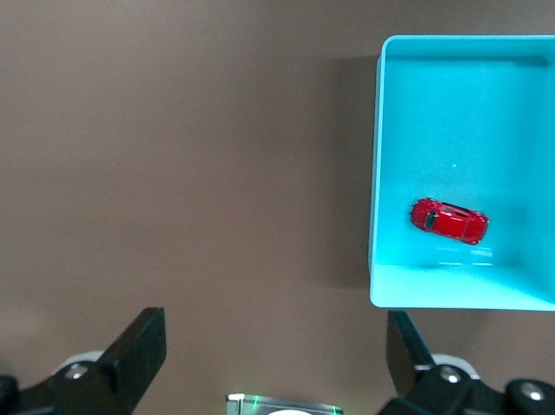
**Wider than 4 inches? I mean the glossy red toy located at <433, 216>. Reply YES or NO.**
NO

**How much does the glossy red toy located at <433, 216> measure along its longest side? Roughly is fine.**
4 inches

